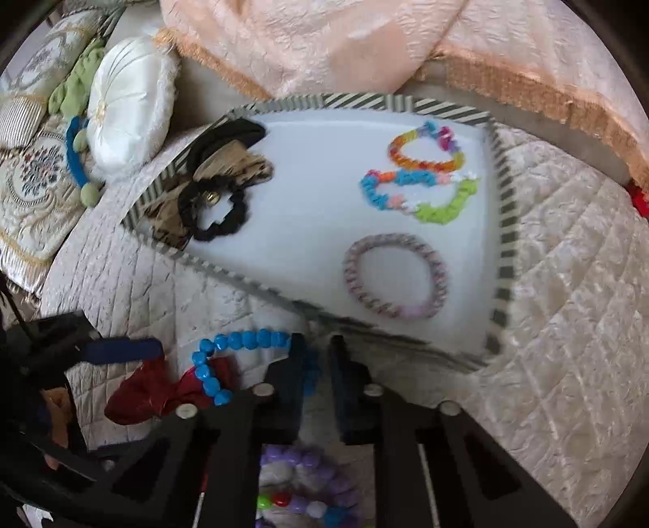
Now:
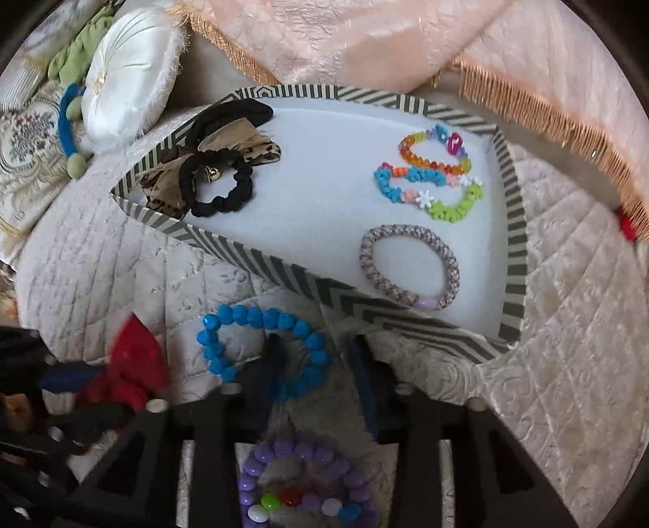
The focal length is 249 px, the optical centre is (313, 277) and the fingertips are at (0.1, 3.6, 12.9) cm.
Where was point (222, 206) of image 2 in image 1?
[219, 231]
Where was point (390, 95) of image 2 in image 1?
[377, 97]
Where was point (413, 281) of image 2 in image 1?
[398, 291]
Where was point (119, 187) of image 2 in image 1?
[128, 218]
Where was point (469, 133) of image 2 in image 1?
[461, 125]
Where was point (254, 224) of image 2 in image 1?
[248, 245]
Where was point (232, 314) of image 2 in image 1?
[227, 339]
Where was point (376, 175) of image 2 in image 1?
[362, 183]
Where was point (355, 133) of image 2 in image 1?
[344, 141]
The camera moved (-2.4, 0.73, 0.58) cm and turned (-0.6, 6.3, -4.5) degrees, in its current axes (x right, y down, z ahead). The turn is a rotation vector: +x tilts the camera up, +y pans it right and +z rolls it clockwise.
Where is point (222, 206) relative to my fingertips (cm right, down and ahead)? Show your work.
In image 1: (219, 231)
Lens distortion: small
Corrected for the turn = (219, 231) rotated by (0.6, -6.3, 4.5) degrees = (190, 217)
Disparity in x = 190 - 222 = -32 px
Pixels from centre = 190 - 313 = -123 px
Depth = (focal length * move right - pixels from centre * move ahead) / disparity = (249 * (-2.4) - (-123) * 0.58) / (-32) = (-597.6 - (-71.34)) / (-32) = -526.26 / (-32) = 16.4 cm
Right of the camera: about -6.5 cm
Down from the camera: about -5.1 cm
Offset = (right, down, depth) - fingertips = (-6.5, -5.1, 16.4) - (0.1, 3.6, 12.9) = (-6.6, -8.7, 3.5) cm
Would the fingertips close on that exact spot? no
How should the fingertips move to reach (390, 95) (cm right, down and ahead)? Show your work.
In image 1: (377, 97)
Lens distortion: too large to triangulate
Estimated depth: about 20.0 cm
Right of the camera: about 8.1 cm
Down from the camera: about -19.1 cm
Offset = (right, down, depth) - fingertips = (8.1, -19.1, 20.0) - (0.1, 3.6, 12.9) = (8.0, -22.7, 7.1) cm
Would the fingertips close on that exact spot? no
